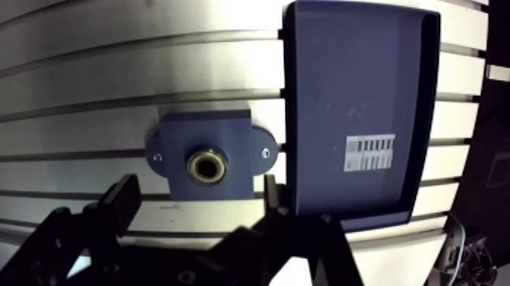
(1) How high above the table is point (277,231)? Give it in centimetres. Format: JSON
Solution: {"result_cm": 15.0}
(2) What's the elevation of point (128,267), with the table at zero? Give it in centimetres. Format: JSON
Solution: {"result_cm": 17.8}
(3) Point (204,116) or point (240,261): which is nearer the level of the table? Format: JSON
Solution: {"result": "point (204,116)"}
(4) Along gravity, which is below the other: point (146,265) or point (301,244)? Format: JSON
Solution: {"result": "point (301,244)"}
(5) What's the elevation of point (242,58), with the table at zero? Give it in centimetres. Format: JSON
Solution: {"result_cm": 0.0}
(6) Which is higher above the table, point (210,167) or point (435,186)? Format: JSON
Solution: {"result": "point (210,167)"}
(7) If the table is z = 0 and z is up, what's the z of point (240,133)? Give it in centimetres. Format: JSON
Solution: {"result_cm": 2.5}
